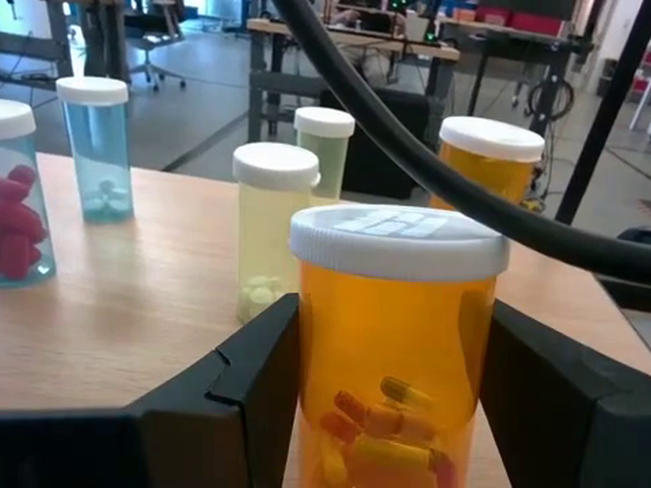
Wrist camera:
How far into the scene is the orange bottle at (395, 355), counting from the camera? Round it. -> Approx. 8 centimetres
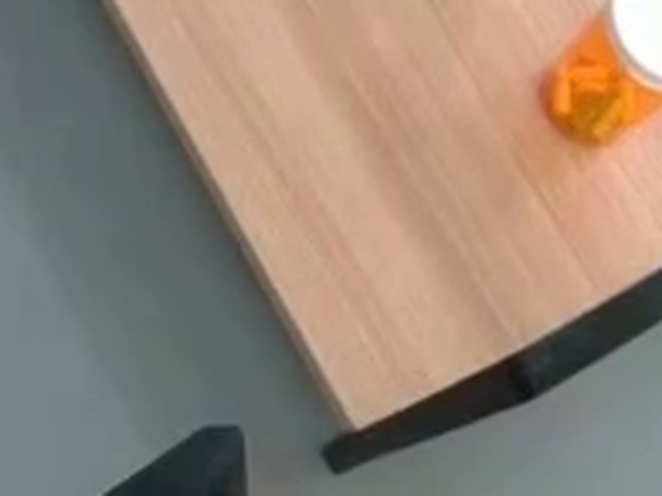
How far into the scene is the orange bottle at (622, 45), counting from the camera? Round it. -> Approx. 36 centimetres
